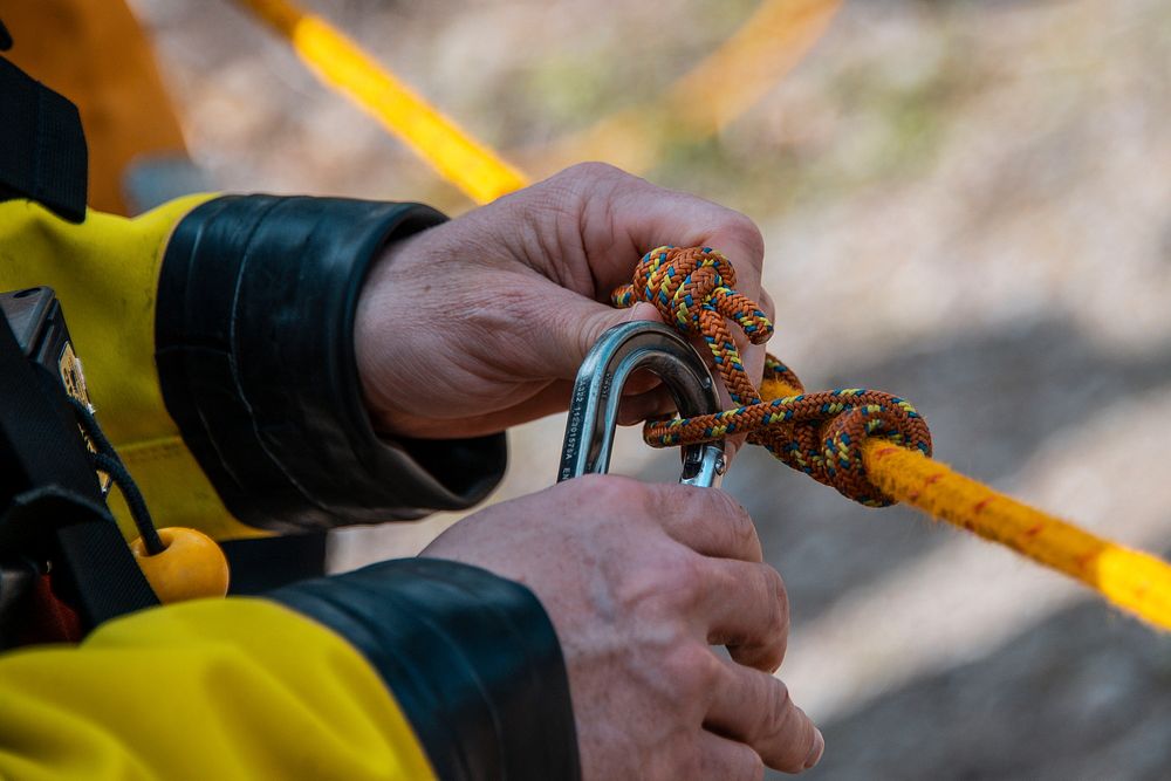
### Distance of the rope knot at pixel (786, 402) relative to the yellow plastic toggle ball at pixel (183, 566)? Answer in a sentence.
A string stretched from the yellow plastic toggle ball at pixel (183, 566) to the rope knot at pixel (786, 402) would measure 160 mm.

### Please determine how far apart the spot at pixel (605, 577) and the steel carabiner at pixel (609, 395) are. Answer in a sentence.
Measured in 3D, the distance from the spot at pixel (605, 577) to the steel carabiner at pixel (609, 395) is 55 mm.

### How far into the scene is the yellow plastic toggle ball, counting from the camera? Answer in a sentence.
The z-distance from the camera to the yellow plastic toggle ball is 473 mm.

